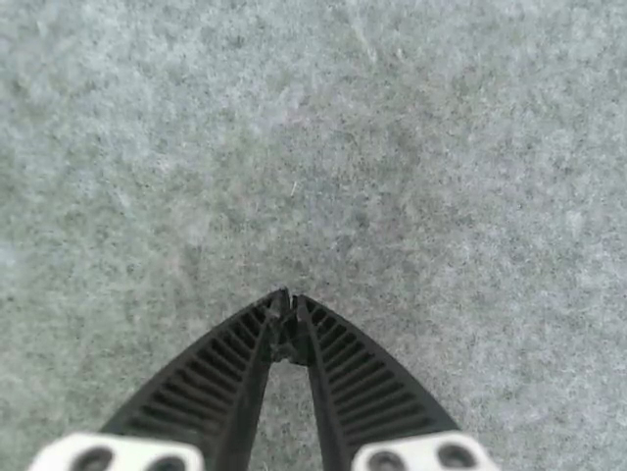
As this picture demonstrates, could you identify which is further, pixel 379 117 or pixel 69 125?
pixel 379 117

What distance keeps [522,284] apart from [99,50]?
17.3cm

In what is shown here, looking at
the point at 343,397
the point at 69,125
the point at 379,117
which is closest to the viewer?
the point at 343,397

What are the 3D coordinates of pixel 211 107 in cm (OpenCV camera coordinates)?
(-3.9, -4.4, 15.3)

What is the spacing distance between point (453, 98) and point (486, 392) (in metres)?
0.112

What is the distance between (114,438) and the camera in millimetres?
74

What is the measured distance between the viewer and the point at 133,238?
14.2 cm

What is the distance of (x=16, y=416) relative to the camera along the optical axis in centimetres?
12.9

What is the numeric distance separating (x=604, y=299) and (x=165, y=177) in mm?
176

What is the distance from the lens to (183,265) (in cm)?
14.4

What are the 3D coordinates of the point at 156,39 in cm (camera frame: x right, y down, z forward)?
(-5.7, -6.7, 15.2)

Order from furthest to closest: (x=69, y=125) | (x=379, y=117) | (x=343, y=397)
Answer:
(x=379, y=117) > (x=69, y=125) > (x=343, y=397)

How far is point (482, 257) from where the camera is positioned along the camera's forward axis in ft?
0.556

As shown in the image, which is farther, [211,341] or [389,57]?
[389,57]

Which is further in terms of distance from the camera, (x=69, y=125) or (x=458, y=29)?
(x=458, y=29)

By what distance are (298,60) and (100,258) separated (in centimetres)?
9.6

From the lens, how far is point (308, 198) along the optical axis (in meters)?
0.157

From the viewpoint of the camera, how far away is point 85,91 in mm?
144

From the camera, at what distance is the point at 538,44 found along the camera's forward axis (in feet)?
0.613

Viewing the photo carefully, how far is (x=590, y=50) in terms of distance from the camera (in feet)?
0.633

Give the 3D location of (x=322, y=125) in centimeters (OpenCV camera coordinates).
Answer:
(0.0, -4.1, 16.1)

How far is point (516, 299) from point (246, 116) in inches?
4.81
